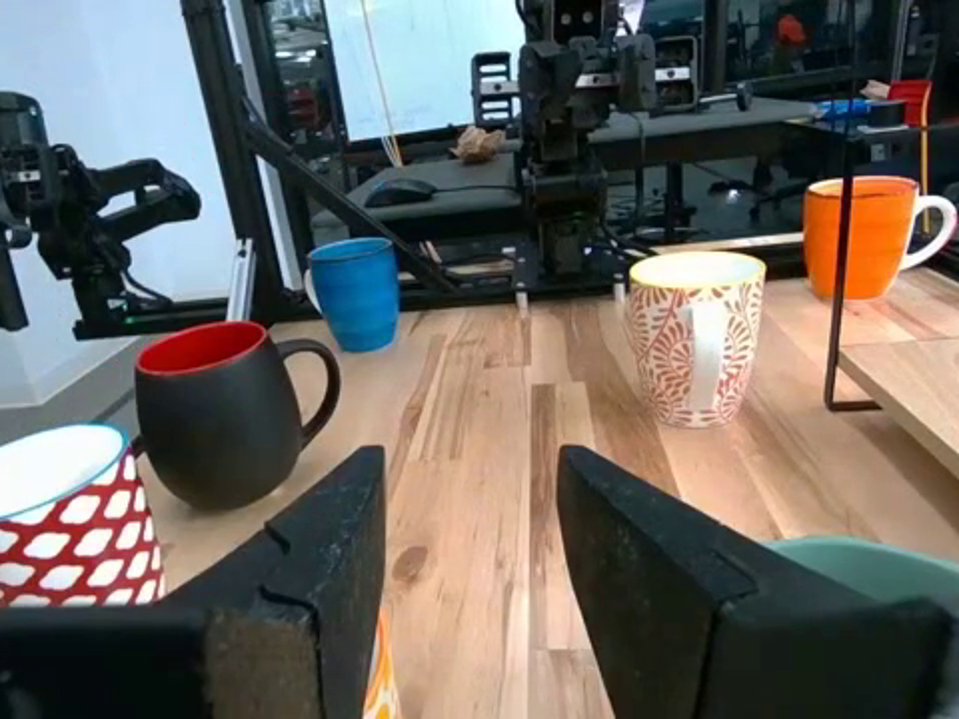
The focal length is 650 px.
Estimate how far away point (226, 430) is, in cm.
39.5
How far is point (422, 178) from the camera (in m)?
1.327
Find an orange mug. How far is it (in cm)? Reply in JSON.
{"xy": [890, 202], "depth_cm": 56.3}
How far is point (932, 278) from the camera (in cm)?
63.6
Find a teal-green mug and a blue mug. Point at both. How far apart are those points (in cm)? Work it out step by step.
Teal-green mug: at (894, 576), depth ≈ 19.1 cm
Blue mug: at (352, 276), depth ≈ 64.7 cm
Difference in the image plane ≈ 25.7 cm
Depth difference = 64.7 − 19.1 = 45.6 cm
Straight-line distance = √(difference in the image plane² + depth difference²) = √(25.7² + 45.6²) = 52.3 cm
